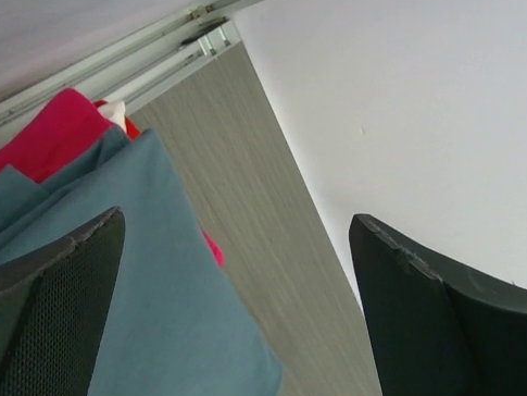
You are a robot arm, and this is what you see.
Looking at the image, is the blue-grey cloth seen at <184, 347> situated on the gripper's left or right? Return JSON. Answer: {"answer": "left"}
